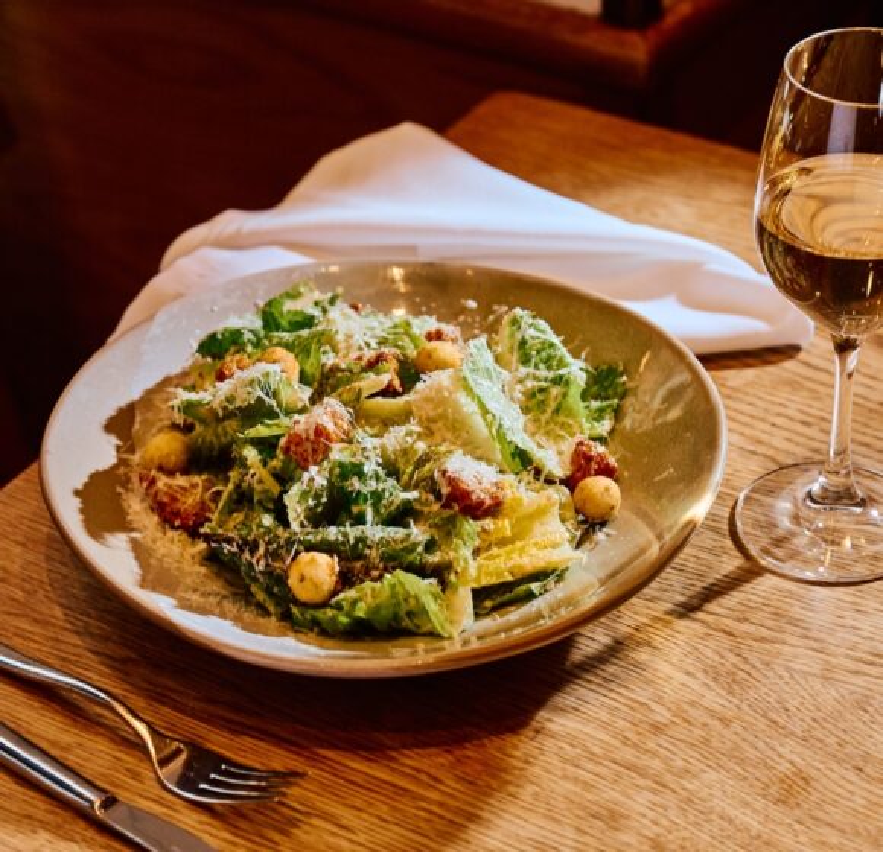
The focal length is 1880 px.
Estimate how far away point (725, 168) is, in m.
0.939
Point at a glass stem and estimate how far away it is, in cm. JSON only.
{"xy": [841, 434], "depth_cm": 67.7}
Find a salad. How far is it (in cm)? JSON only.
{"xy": [384, 461], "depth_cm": 65.4}
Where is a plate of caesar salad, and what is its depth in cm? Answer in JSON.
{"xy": [382, 463], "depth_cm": 65.3}
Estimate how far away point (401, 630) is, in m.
0.614
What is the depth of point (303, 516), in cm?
63.6
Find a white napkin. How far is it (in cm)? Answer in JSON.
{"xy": [481, 227], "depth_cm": 85.3}
